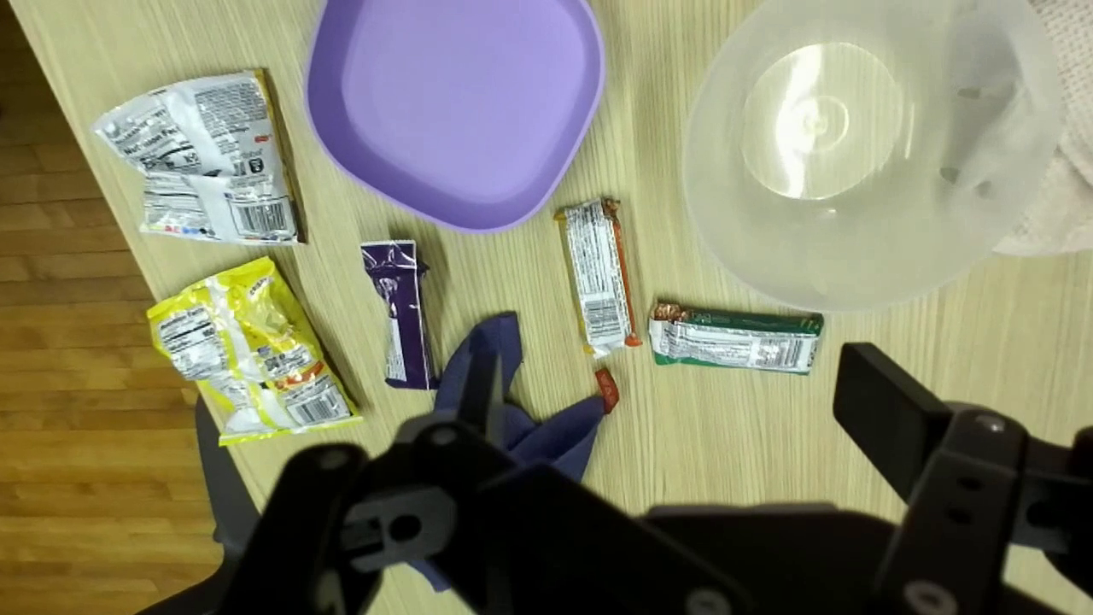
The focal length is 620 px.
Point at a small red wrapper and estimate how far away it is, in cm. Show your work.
Position in the image: (606, 390)
Edge pixels: (602, 366), (613, 408)
Apparent size = sqrt((613 - 602)**2 + (408 - 366)**2) = 43 px
True size ~ 3.5 cm
Distance = focal length * true size / apparent size = 620 * 3.5 / 43 = 50.5 cm
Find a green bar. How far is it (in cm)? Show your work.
Position in the image: (734, 338)
Edge pixels: (648, 331), (816, 346)
Apparent size = sqrt((816 - 648)**2 + (346 - 331)**2) = 169 px
True size ~ 12.7 cm
Distance = focal length * true size / apparent size = 620 * 12.7 / 169 = 46.6 cm
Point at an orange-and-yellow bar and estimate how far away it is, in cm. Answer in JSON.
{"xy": [598, 278], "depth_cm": 46.0}
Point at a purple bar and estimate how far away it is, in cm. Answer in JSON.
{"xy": [401, 311], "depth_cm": 47.5}
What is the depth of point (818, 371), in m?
0.508
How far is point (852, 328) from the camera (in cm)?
48.8
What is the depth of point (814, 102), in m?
0.420
